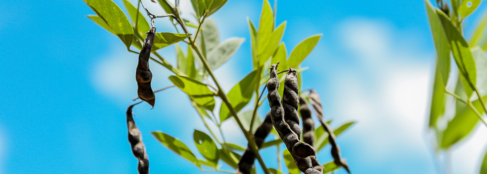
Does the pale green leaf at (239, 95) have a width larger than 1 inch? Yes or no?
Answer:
no
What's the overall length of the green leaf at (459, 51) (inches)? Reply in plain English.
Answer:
It's 2 inches long.
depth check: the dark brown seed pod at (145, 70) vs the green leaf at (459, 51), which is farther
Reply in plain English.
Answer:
The green leaf, I'd say.
